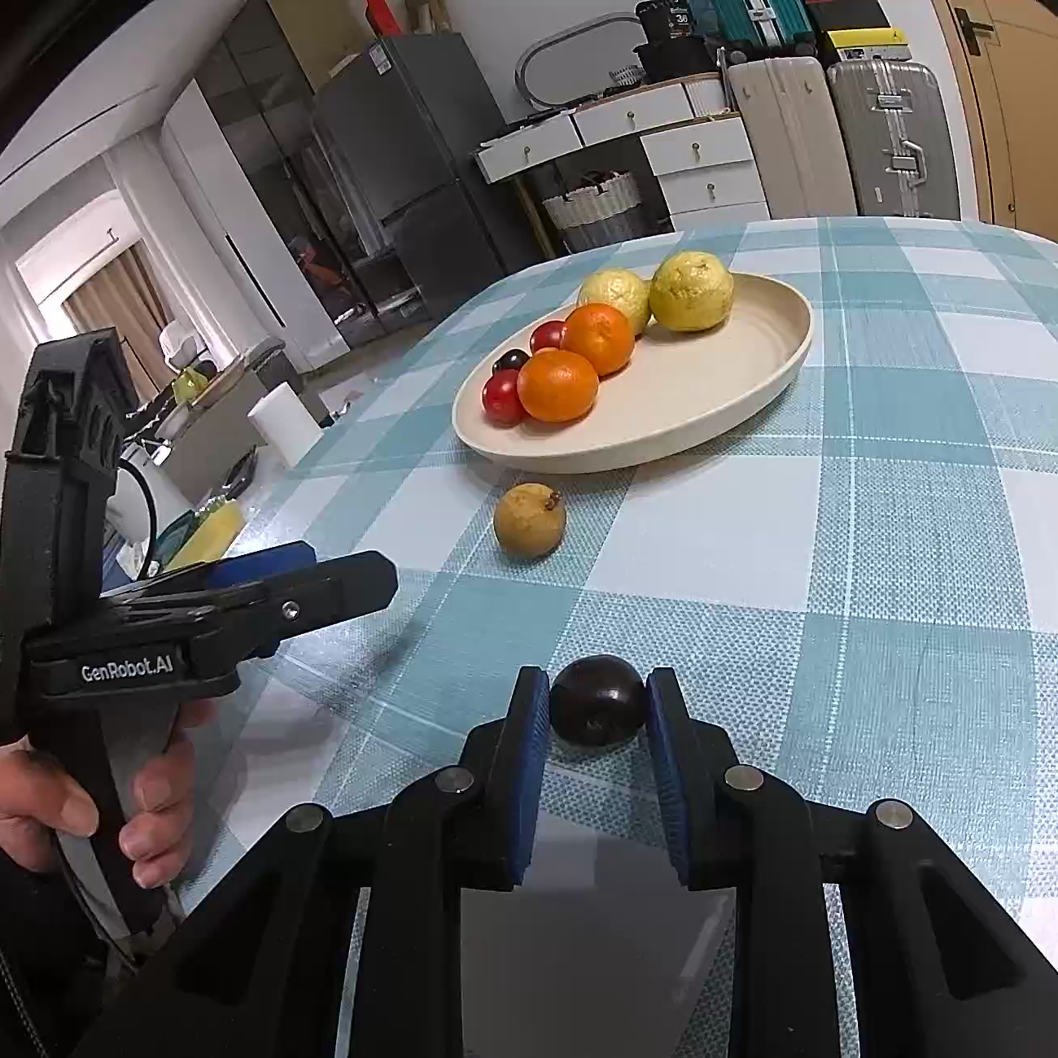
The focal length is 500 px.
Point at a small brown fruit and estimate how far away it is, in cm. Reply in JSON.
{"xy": [532, 512], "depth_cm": 17.5}
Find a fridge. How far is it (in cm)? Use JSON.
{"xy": [451, 222], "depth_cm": 157.1}
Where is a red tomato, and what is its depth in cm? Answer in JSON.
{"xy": [500, 402], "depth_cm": 24.3}
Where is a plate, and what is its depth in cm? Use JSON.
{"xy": [682, 391], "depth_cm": 22.6}
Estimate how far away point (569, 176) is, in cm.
160.9
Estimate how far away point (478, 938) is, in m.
0.10
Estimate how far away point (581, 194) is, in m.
1.41
